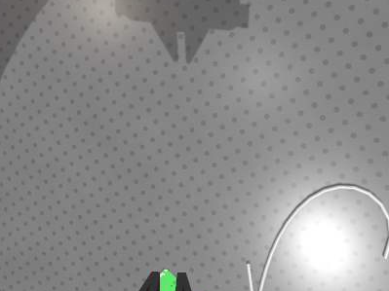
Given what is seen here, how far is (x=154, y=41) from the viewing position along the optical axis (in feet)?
0.984

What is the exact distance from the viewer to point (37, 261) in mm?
371

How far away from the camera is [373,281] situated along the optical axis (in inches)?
11.45

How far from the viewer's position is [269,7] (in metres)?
0.272

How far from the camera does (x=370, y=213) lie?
282 mm

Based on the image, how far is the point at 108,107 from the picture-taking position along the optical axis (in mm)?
321

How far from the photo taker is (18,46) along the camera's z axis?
0.333 metres

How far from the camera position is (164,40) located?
298mm
